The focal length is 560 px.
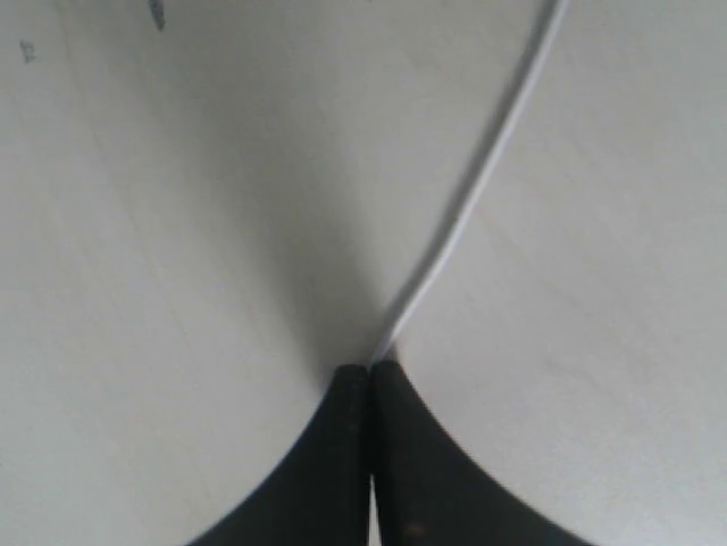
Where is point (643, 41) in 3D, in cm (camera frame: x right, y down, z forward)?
(4.7, -3.5, 9.5)

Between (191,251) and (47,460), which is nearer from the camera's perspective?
(191,251)

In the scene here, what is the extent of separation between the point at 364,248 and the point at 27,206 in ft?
0.251

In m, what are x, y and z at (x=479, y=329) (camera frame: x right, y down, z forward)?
(0.024, 0.016, 0.114)

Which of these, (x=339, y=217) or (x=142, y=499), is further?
(x=142, y=499)

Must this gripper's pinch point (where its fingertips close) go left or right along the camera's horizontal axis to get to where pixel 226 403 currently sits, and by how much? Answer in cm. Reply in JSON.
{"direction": "left", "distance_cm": 3.3}

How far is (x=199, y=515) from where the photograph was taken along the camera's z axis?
0.143 m

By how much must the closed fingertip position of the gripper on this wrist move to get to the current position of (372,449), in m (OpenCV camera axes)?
(0.000, 0.003, -0.015)

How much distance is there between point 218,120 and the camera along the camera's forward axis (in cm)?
11.1

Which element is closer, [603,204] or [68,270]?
[603,204]

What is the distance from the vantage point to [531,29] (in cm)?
9.6

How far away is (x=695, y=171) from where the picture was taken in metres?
0.099

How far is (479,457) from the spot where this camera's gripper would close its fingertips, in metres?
0.027

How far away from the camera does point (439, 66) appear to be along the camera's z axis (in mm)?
101

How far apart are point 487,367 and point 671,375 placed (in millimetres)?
35

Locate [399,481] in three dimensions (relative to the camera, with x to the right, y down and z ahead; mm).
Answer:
(5, 31, 75)

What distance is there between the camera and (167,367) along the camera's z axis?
13.1 centimetres

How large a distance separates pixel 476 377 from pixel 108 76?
0.096 m

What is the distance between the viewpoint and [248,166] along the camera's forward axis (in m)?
0.113

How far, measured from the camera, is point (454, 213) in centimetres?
10.8

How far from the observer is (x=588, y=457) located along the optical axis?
0.118 metres

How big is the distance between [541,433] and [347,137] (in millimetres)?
73

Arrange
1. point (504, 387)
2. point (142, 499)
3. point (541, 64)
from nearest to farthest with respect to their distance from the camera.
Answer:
1. point (541, 64)
2. point (504, 387)
3. point (142, 499)

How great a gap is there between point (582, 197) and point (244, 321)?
74mm

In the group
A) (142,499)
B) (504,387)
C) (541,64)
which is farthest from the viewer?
(142,499)

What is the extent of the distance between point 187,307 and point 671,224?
99mm

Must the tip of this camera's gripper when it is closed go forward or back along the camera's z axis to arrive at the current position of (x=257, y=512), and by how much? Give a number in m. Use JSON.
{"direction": "back", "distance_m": 0.052}
